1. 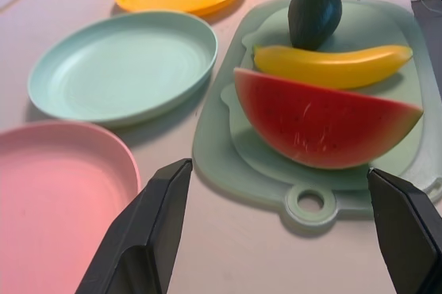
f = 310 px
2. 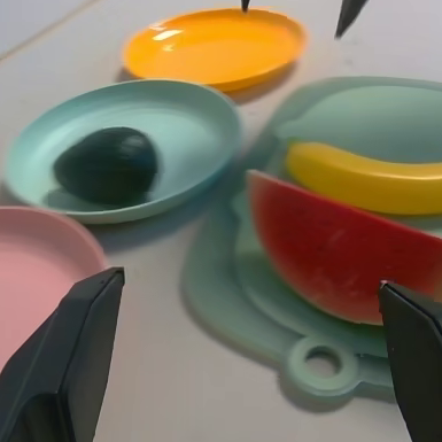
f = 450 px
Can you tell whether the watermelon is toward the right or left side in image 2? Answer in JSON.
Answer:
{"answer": "right"}
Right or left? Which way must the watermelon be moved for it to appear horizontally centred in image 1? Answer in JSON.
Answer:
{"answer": "left"}
